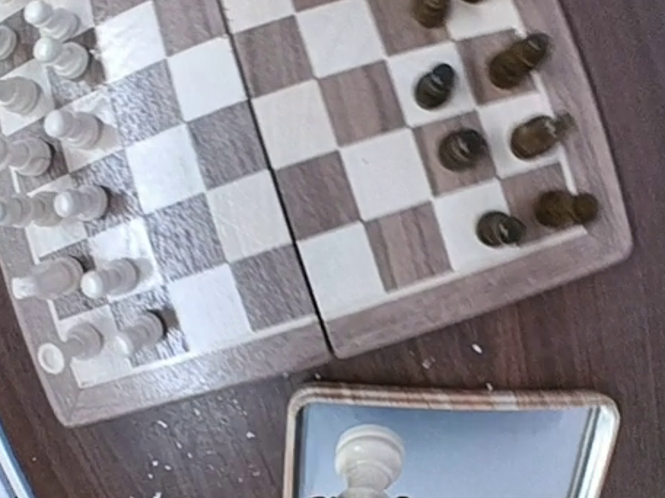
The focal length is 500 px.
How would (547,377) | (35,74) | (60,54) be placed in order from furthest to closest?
1. (547,377)
2. (35,74)
3. (60,54)

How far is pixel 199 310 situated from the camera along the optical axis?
202 mm

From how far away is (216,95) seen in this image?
194 millimetres

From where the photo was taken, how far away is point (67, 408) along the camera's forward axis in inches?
8.24

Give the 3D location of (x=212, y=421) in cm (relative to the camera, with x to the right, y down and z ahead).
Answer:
(-6.1, 8.6, 23.3)

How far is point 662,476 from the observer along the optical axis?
0.760 ft

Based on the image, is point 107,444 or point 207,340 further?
point 107,444

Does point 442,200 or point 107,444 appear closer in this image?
point 442,200

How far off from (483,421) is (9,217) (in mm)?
232

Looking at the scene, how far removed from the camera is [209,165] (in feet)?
0.645

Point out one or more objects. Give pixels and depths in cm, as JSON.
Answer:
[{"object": "board", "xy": [463, 307], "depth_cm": 19.9}, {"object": "metal tray", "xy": [506, 489], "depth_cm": 23.3}]

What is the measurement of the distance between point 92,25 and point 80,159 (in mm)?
62

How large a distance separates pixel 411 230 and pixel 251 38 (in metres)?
0.104

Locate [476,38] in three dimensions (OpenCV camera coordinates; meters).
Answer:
(0.060, -0.089, 0.190)

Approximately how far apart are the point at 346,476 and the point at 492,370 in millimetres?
151

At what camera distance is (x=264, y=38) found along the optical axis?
0.628 feet

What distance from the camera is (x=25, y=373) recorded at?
0.769 ft

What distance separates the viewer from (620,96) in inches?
8.42
